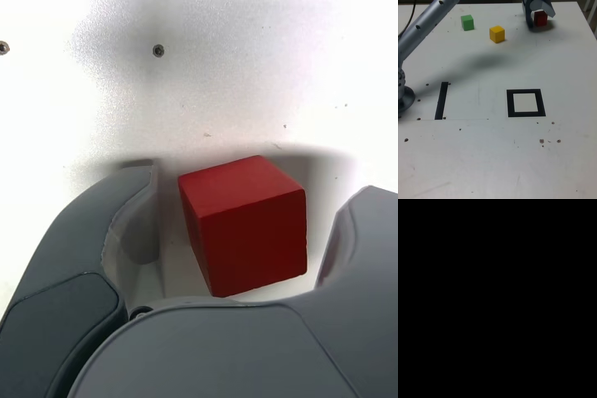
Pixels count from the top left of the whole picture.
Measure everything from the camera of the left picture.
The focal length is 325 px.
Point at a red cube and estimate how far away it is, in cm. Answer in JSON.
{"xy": [243, 222], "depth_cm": 11.8}
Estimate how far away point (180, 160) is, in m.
0.146
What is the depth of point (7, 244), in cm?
15.2
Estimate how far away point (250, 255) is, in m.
0.123
